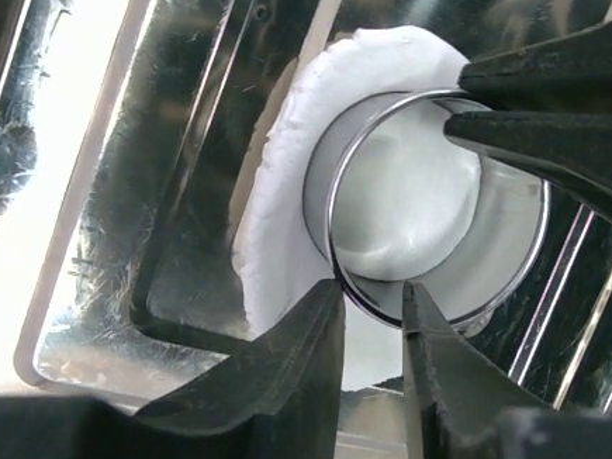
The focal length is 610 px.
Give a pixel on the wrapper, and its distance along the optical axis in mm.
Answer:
[286,156], 157 mm

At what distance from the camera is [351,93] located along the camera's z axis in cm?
15.7

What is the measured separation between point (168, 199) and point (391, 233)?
61 mm

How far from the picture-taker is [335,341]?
118 millimetres

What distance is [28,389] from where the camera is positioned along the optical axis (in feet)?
0.570

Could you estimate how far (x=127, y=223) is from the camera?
167 millimetres

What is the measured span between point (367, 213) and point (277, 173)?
1.11 inches

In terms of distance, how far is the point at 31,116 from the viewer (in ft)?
0.513

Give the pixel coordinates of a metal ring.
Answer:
(510, 234)

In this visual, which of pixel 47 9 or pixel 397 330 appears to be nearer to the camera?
pixel 47 9

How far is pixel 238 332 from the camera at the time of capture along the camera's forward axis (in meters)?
0.182

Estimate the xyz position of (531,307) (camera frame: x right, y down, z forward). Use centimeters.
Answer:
(7.7, 2.7, 20.0)

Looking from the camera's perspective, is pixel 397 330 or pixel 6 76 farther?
pixel 397 330

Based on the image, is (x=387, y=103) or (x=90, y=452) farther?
(x=387, y=103)

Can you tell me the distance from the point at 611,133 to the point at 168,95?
0.108 meters

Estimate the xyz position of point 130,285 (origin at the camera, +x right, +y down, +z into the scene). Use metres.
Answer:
(-0.046, 0.015, 0.172)

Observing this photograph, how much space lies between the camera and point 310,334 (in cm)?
10.4

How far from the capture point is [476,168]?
172 millimetres

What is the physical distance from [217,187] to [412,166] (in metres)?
0.054
